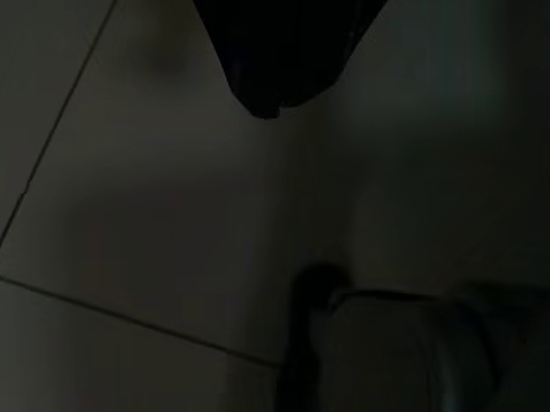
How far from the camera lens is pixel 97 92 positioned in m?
0.65

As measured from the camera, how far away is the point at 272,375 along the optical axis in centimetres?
55.8

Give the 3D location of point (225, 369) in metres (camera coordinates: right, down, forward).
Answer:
(-0.044, 0.145, 0.557)

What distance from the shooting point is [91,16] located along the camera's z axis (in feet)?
2.24

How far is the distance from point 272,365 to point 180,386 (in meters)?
0.08

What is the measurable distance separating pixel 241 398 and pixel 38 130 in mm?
337

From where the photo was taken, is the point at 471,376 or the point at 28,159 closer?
the point at 471,376

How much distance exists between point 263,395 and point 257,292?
0.09 m

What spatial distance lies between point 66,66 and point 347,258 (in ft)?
1.19

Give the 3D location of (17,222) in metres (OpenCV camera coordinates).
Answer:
(-0.251, 0.016, 0.591)

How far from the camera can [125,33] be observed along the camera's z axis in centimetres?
67.4

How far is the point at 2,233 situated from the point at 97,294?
0.12m

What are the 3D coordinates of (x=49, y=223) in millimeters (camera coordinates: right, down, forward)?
(-220, 18, 592)

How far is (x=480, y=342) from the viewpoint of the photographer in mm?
223

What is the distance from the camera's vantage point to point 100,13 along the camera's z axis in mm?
683

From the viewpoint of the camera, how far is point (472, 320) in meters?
0.23

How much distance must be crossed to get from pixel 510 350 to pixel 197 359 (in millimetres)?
382

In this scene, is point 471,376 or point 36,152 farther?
point 36,152

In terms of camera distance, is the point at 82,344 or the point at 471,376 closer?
the point at 471,376

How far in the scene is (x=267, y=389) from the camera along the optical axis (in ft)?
1.82

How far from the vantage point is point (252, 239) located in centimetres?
59.8
